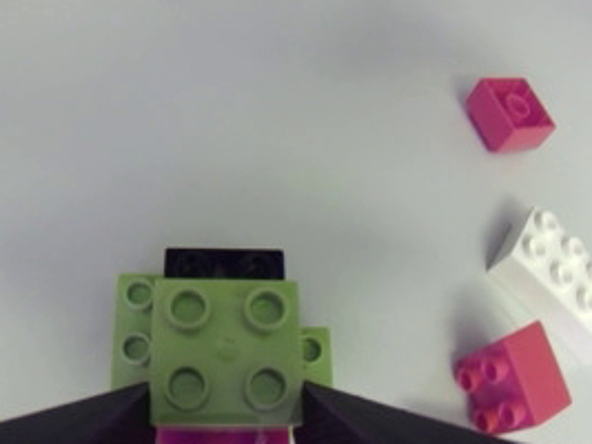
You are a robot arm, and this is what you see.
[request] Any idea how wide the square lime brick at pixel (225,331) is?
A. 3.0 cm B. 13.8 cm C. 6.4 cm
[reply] A
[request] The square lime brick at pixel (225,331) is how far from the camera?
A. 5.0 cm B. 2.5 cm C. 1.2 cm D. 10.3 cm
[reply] D
